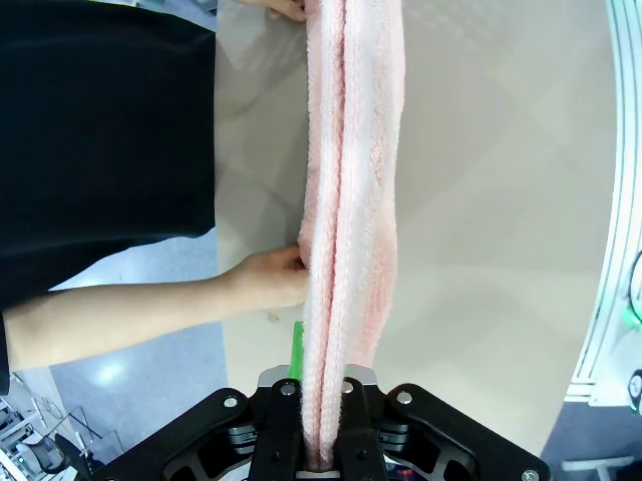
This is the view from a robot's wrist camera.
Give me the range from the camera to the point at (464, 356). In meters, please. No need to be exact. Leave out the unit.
0.50
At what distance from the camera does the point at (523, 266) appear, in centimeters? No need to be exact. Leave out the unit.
44
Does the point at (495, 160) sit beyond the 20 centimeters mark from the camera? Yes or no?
Yes
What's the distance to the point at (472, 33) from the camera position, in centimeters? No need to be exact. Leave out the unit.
39
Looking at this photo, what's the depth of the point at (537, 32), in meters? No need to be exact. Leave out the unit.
0.36
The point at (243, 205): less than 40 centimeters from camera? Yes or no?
No
